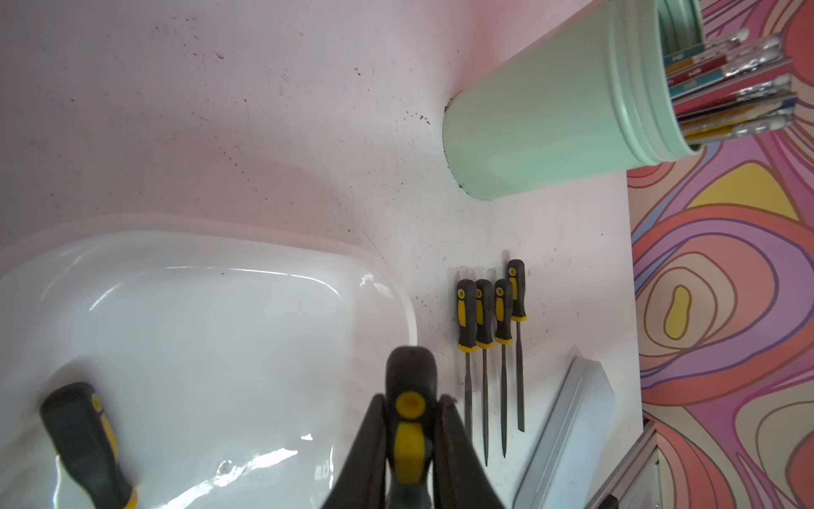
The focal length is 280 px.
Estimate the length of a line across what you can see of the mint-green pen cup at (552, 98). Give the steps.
Physical span ≈ 15.5 cm
Opposite edges: (444, 121), (665, 75)
Span in pixels = sqrt((665 - 444)^2 + (121 - 75)^2) = 226 px
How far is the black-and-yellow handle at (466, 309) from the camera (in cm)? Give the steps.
Physical span ≈ 6.3 cm
Opposite edges: (466, 279), (467, 352)
Span in pixels = sqrt((467 - 466)^2 + (352 - 279)^2) = 73 px
Depth = focal length * physical span / span in pixels = 280 * 6.3 / 73 = 24.2 cm
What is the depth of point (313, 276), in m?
0.190
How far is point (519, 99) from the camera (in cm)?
19.7
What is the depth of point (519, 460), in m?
0.313
